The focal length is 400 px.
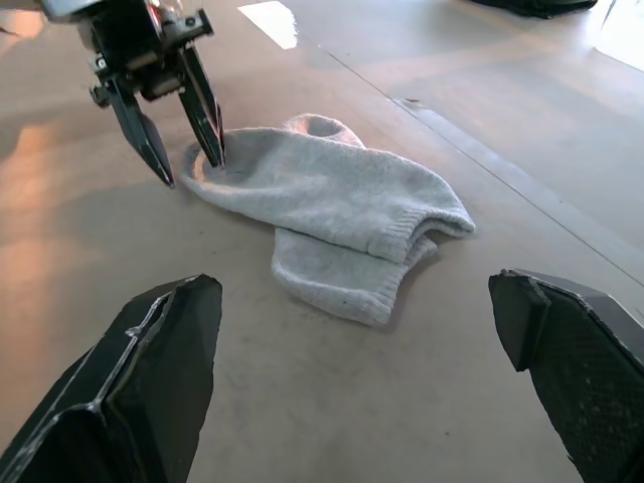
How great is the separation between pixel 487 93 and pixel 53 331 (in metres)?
0.34

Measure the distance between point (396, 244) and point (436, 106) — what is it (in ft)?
0.52

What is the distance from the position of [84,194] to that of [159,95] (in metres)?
0.08

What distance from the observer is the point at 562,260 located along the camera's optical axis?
0.20 meters

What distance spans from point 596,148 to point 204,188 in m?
0.27

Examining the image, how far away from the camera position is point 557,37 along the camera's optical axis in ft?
1.36

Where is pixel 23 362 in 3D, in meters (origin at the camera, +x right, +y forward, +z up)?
(-0.137, 0.179, -0.056)

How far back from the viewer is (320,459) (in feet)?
0.49

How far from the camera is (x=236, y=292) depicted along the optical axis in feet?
0.66

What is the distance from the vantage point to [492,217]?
0.23 m

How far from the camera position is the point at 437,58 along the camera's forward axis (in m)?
0.38

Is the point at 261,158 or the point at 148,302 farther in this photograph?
the point at 261,158

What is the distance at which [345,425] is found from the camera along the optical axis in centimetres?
15.7

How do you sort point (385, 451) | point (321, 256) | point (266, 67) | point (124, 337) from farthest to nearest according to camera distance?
point (266, 67) → point (321, 256) → point (385, 451) → point (124, 337)

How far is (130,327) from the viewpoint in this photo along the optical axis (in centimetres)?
7.0

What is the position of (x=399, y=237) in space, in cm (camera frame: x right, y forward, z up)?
(4.1, 21.1, 0.1)

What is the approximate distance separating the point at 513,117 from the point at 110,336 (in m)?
0.32

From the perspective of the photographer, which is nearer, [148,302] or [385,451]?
[148,302]

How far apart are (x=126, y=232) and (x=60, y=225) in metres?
0.04

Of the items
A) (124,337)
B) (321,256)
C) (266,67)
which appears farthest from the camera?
(266,67)

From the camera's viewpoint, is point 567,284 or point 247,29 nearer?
point 567,284

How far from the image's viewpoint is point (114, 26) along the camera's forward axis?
219 mm

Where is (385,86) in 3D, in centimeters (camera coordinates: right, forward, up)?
(5.4, 33.5, 13.1)
